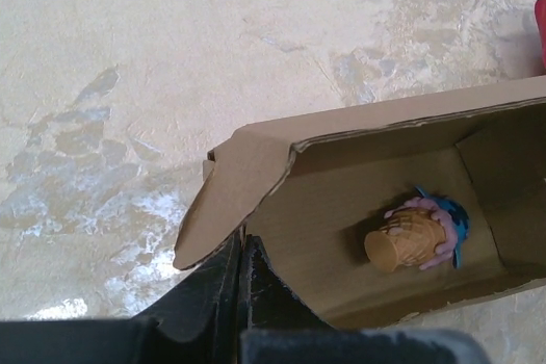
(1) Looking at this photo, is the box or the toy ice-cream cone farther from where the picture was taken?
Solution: The box
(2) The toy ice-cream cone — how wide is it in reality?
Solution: Around 0.042 m
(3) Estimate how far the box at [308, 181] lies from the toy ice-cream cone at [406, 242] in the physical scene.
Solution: Around 0.069 m
